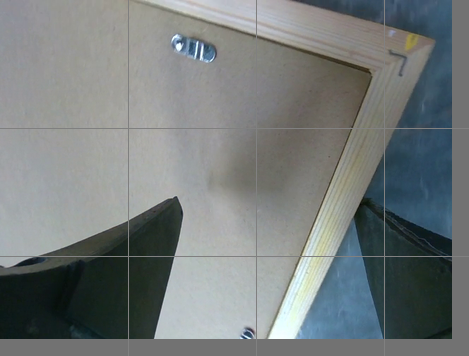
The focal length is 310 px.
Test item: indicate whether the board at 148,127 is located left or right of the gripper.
left
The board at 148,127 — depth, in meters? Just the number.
0.174
